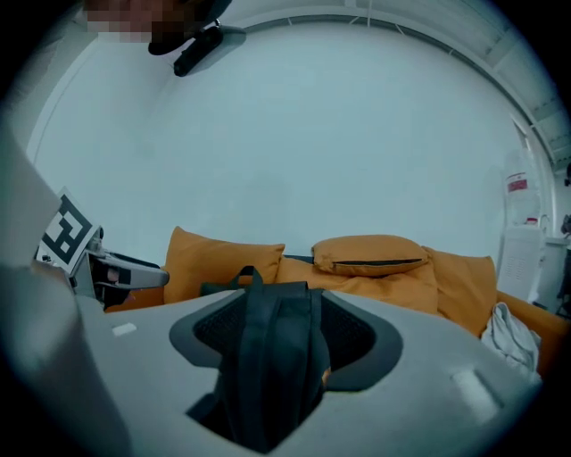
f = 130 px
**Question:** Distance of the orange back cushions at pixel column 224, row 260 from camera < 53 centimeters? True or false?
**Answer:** True

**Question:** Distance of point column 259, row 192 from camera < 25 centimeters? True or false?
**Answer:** False

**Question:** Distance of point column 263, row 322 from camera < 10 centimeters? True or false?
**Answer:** False

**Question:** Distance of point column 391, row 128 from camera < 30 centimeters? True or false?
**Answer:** False

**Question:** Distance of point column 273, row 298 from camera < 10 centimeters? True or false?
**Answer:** False

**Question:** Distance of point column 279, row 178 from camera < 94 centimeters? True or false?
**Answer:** True

